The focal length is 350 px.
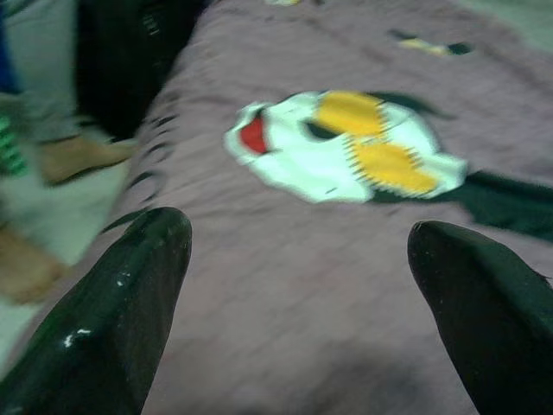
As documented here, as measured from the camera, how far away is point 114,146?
3.065 feet

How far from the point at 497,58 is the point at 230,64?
43.2 cm

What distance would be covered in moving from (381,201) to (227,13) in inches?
19.15

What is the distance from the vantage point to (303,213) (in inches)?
8.36

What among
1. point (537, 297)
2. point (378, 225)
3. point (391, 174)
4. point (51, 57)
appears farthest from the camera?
point (51, 57)

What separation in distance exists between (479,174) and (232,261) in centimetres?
21.4

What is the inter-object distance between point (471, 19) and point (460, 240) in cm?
89.9

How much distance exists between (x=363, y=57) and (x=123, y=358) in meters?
0.488

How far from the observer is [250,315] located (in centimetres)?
15.4

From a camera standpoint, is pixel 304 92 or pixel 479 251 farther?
pixel 304 92

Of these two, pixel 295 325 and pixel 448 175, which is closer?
pixel 295 325

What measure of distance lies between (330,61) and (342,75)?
0.156 feet

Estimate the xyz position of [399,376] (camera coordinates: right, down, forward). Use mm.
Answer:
(48, 67, 139)

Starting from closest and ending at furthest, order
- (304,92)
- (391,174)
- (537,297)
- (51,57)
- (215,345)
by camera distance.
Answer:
1. (537,297)
2. (215,345)
3. (391,174)
4. (304,92)
5. (51,57)

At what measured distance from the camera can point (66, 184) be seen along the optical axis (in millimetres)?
872

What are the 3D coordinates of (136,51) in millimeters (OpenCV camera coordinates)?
(-355, -388, 875)

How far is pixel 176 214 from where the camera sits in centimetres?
9.6

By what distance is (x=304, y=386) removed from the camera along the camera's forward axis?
0.446 ft

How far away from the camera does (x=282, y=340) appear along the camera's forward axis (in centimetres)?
14.8

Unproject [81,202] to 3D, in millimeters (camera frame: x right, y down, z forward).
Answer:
(-471, -11, 841)

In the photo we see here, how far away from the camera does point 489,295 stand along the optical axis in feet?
0.220

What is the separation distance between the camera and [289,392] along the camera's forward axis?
13.4 centimetres

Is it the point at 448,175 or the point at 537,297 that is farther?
the point at 448,175
